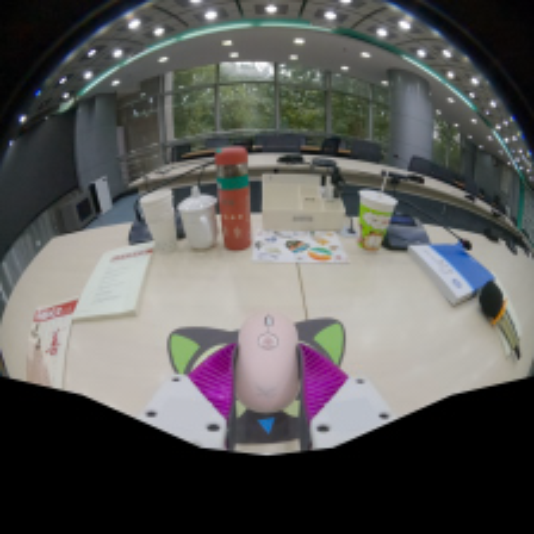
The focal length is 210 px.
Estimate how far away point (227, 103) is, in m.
3.576
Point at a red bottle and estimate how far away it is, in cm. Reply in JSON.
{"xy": [232, 163], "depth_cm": 35.7}
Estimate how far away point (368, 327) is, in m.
0.286
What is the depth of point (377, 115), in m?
3.563
